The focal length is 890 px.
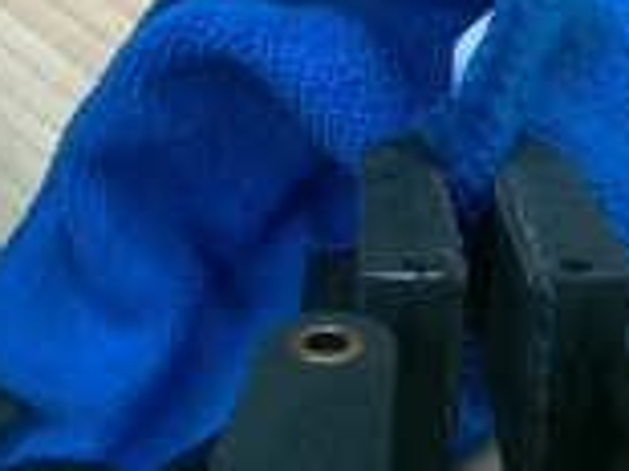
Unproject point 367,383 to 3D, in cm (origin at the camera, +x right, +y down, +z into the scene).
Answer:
(0.4, 1.1, 6.7)

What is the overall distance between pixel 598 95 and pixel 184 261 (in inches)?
3.28

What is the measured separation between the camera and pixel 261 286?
16.8 cm

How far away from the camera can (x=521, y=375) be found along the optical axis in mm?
80

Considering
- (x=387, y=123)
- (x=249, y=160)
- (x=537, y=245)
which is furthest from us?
(x=249, y=160)

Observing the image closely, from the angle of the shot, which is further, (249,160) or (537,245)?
(249,160)

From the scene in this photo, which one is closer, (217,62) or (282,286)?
(217,62)

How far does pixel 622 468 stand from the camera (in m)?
0.072

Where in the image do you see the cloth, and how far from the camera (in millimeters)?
(497,95), 103 millimeters

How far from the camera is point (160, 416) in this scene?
16.8cm

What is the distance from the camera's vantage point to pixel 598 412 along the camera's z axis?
0.249ft

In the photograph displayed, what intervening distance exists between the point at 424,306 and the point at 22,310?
4.21 inches

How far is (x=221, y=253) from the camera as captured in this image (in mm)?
166

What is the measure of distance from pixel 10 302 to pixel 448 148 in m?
0.097

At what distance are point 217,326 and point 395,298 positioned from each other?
94mm

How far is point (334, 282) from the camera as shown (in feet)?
0.301

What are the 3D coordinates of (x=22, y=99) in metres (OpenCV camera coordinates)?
(-0.077, -0.037, 0.238)

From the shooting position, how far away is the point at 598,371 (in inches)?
2.97
